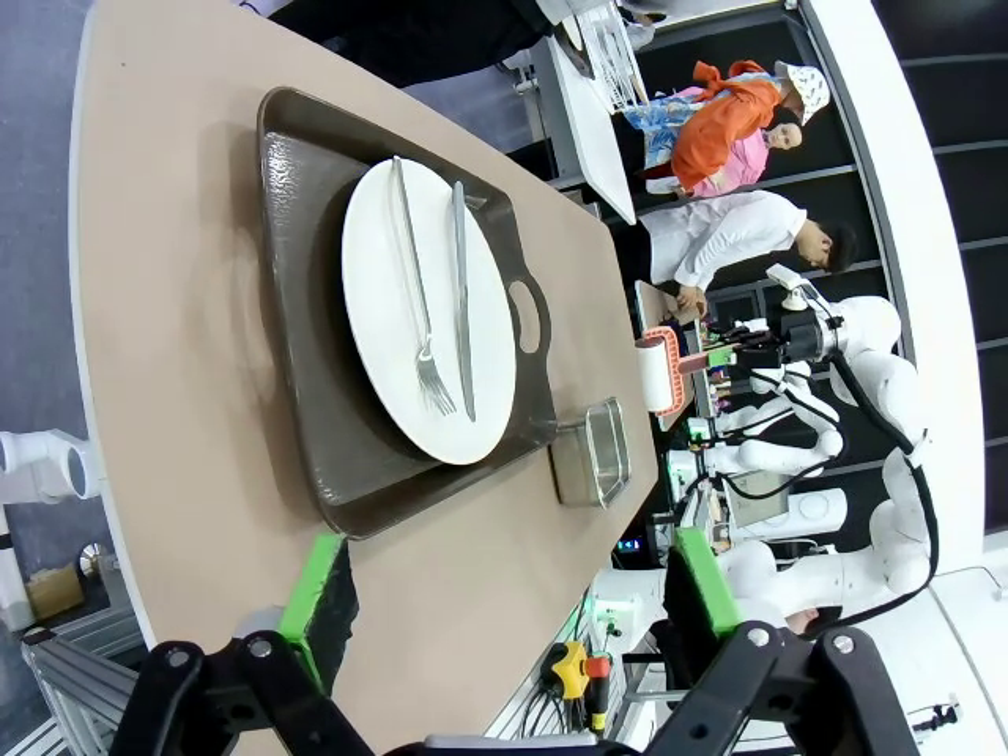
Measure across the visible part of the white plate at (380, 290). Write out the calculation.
Real size ≈ 25.2 cm
Opposite edges: (379, 163), (478, 461)
Apparent size = √((478 - 379)² + (461 - 163)²) = 314 px
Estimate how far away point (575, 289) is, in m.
0.913
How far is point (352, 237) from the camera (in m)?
0.371
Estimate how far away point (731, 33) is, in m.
3.544
